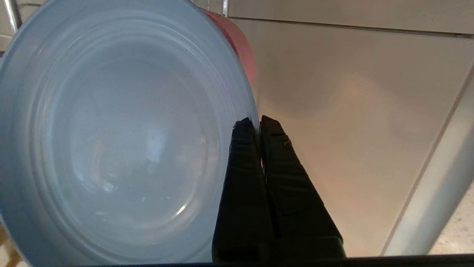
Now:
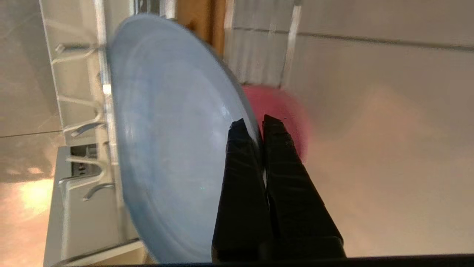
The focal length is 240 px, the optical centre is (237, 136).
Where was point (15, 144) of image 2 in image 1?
out of view
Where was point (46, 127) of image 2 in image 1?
hidden
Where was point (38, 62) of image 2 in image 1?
out of view
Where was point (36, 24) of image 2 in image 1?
out of view
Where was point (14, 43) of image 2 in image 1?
out of view
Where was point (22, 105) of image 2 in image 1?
out of view
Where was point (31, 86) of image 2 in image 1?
out of view
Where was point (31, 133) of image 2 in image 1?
out of view
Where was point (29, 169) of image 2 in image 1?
out of view
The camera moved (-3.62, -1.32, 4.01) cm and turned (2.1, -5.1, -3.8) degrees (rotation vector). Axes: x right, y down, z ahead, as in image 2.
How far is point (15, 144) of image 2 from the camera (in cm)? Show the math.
Same point in image 1: out of view, so can't triangulate
Depth ≈ 62.9 cm
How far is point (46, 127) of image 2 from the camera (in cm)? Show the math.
Same point in image 1: hidden, so can't triangulate
Depth ≈ 64.4 cm
